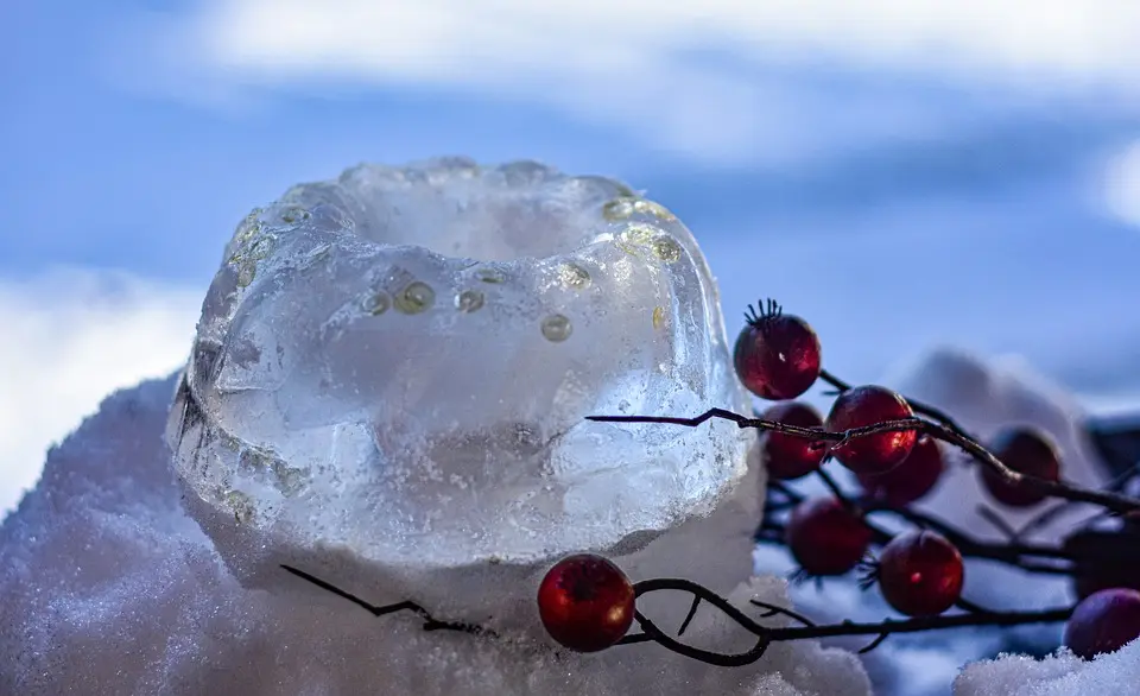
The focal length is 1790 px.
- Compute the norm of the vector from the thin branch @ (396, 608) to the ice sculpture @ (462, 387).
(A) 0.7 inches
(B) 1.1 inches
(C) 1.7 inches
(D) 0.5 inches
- (C) 1.7 inches
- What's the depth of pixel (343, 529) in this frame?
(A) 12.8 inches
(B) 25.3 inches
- (A) 12.8 inches
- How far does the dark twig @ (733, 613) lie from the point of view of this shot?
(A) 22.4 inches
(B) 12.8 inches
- (B) 12.8 inches
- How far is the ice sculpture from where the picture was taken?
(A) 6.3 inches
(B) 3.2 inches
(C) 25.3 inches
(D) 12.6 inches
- (D) 12.6 inches
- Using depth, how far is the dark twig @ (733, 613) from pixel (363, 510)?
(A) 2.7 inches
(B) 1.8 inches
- (A) 2.7 inches
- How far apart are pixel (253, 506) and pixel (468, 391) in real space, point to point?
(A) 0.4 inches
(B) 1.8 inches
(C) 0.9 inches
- (B) 1.8 inches
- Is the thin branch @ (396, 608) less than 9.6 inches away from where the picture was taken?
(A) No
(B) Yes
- (A) No
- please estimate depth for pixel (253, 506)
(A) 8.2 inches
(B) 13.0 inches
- (B) 13.0 inches
